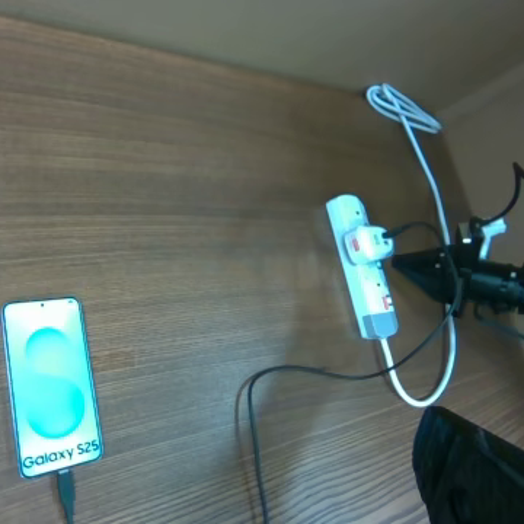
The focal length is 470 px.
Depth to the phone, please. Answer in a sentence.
The phone has a depth from the camera of 40.5 cm.
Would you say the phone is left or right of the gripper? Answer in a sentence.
Compared with the jaws, the phone is off to the left.
